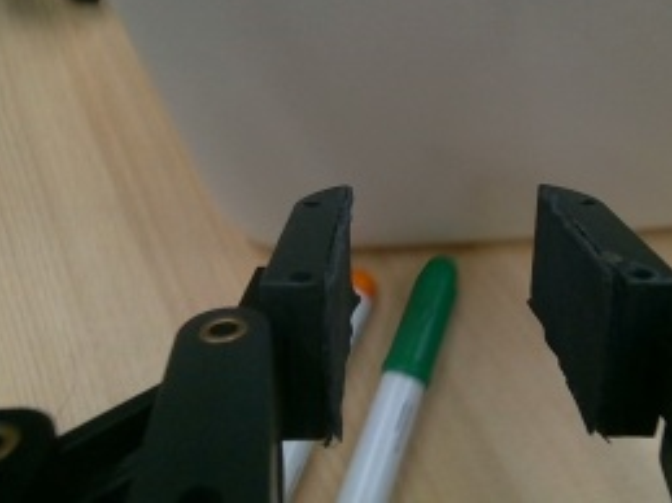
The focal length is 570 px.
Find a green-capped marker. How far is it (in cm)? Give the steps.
Position in the image: (419, 335)
Edges: (384, 376), (424, 390)
Apparent size = √((424 - 384)² + (390 - 376)²) = 42 px
Real size ≈ 1.3 cm
Depth = focal length · real size / apparent size = 570 · 1.3 / 42 = 17.6 cm
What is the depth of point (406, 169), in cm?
16.1
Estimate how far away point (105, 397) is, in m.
0.186
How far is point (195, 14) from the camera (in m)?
0.106
